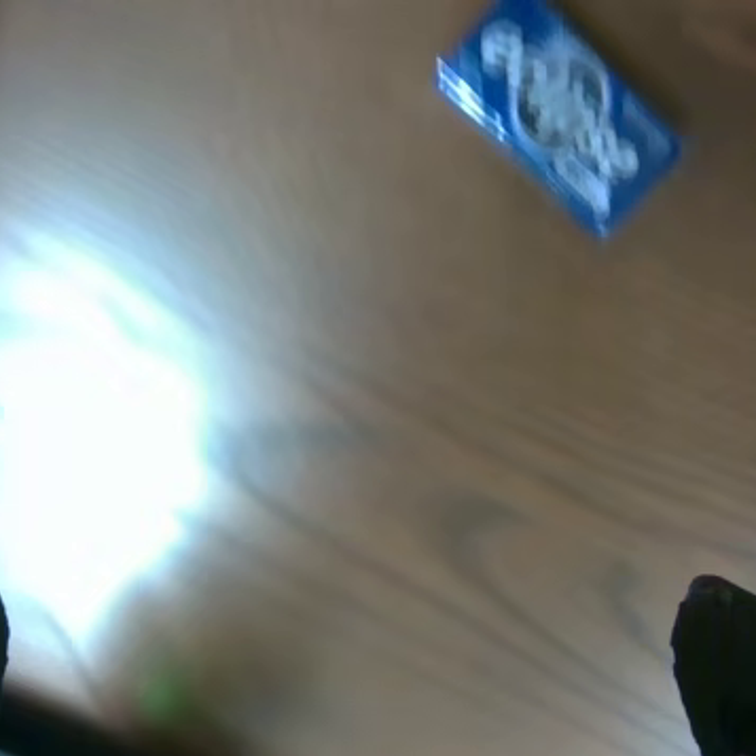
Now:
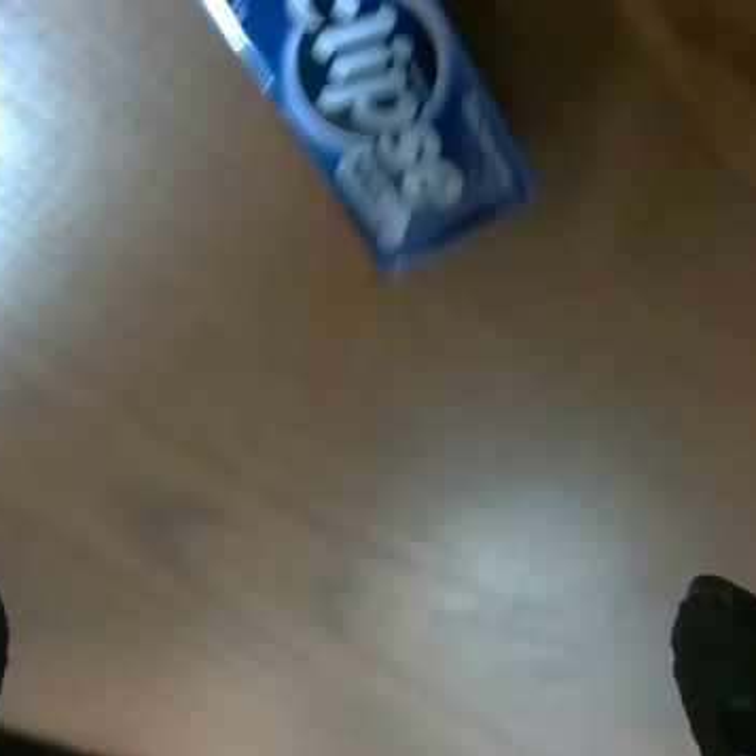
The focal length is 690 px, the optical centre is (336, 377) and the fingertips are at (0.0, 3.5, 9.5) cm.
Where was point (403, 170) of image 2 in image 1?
[596, 158]
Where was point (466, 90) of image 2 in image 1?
[623, 96]
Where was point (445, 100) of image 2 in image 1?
[611, 107]
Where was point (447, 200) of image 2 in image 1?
[630, 169]
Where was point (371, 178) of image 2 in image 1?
[577, 170]
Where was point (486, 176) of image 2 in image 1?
[650, 147]
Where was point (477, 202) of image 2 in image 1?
[650, 165]
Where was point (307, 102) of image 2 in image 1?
[529, 135]
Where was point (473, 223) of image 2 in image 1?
[651, 182]
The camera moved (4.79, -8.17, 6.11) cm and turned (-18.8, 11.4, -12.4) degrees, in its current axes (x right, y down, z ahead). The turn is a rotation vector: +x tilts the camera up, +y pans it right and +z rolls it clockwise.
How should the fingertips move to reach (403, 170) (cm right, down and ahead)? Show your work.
Same point in image 1: (596, 158)
Lens distortion: small
With the camera's turn undone = (596, 158) rotated by (18.8, -11.4, 12.4) degrees = (546, -47)
Parallax in y = -47 - 170 = -217 px
Pixels from centre = -47 - 377 = -424 px
Depth = (focal length * move down - pixels from centre * move ahead) / parallax = (690 * (-8.17) - (-424) * 6.11) / (-217) = (-5637.3 - (-2590.64)) / (-217) = -3046.66 / (-217) = 14.0 cm
Right of the camera = (x - centre x) * depth / focal length = (403 - 336) * 14.0 / 690 = 1.4 cm
Down from the camera = (y - centre y) * depth / focal length = (170 - 377) * 14.0 / 690 = -4.2 cm
From the fingertips = (right, down, depth) - fingertips = (1.4, -4.2, 14.0) - (0.0, 3.5, 9.5) = (1.4, -7.7, 4.5) cm
Between the fingers? no
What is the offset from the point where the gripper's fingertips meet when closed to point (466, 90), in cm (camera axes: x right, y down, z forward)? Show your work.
Same point in image 1: (623, 96)
Lens distortion: small
With the camera's turn undone = (623, 96) rotated by (18.8, -11.4, 12.4) degrees = (595, -114)
Parallax in y = -114 - 90 = -204 px
Pixels from centre = -114 - 377 = -491 px
Depth = (focal length * move down - pixels from centre * move ahead) / parallax = (690 * (-8.17) - (-491) * 6.11) / (-204) = (-5637.3 - (-3000.01)) / (-204) = -2637.29 / (-204) = 12.9 cm
Right of the camera = (x - centre x) * depth / focal length = (466 - 336) * 12.9 / 690 = 2.4 cm
Down from the camera = (y - centre y) * depth / focal length = (90 - 377) * 12.9 / 690 = -5.4 cm
From the fingertips = (right, down, depth) - fingertips = (2.4, -5.4, 12.9) - (0.0, 3.5, 9.5) = (2.4, -8.9, 3.4) cm
Between the fingers? no
